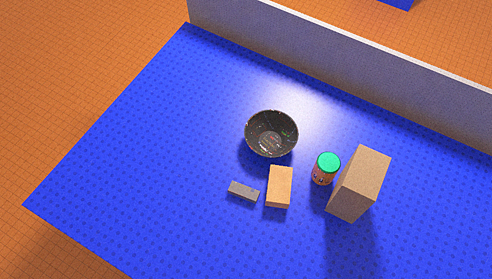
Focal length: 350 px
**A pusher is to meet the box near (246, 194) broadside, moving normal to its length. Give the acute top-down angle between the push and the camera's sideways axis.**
69°

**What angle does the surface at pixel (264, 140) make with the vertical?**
90°

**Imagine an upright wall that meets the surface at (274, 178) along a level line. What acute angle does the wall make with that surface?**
90°

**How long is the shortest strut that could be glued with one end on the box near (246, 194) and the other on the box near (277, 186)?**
0.02 meters

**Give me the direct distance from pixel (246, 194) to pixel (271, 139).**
0.23 meters

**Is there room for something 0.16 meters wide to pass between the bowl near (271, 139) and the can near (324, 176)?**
no

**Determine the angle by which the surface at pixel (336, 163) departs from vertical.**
89°

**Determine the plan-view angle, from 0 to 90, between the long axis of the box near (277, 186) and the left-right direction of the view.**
81°

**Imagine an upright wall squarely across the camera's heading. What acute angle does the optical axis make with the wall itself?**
28°

